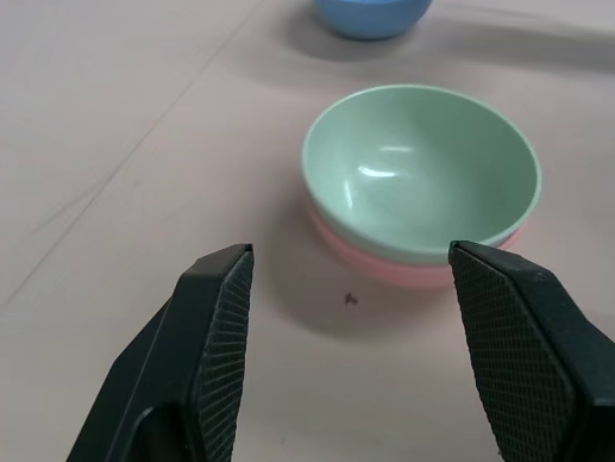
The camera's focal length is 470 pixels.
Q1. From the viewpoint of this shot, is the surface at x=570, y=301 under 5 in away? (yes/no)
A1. Yes.

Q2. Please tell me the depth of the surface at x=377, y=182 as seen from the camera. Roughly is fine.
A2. 13 in.

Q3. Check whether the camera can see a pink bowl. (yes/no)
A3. Yes.

